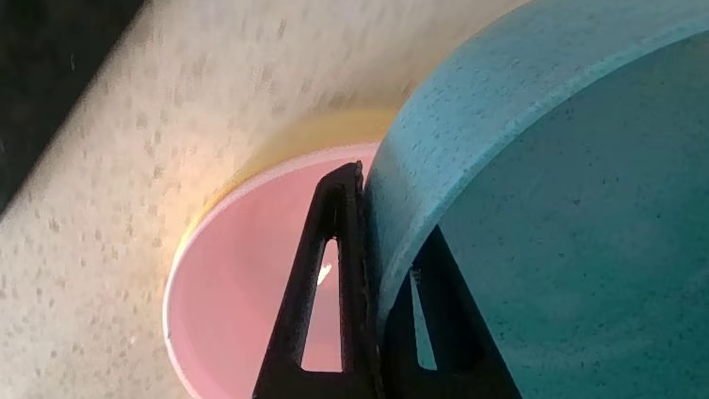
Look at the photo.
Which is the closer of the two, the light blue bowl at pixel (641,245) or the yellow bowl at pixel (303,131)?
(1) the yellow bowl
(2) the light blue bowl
(2) the light blue bowl

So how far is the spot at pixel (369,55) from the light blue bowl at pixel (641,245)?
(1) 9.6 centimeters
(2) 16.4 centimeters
(1) 9.6 centimeters

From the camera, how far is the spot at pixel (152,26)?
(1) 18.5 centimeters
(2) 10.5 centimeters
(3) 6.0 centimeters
(1) 18.5 centimeters

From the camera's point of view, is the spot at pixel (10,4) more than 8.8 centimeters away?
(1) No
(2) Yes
(2) Yes

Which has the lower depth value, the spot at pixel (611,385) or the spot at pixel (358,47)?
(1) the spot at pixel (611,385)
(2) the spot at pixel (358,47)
(1) the spot at pixel (611,385)

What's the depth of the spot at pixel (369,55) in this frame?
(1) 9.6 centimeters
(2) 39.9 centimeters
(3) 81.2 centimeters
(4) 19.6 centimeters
(4) 19.6 centimeters

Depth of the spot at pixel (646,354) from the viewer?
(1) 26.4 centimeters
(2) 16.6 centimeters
(2) 16.6 centimeters

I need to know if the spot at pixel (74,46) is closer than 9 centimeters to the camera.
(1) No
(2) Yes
(1) No

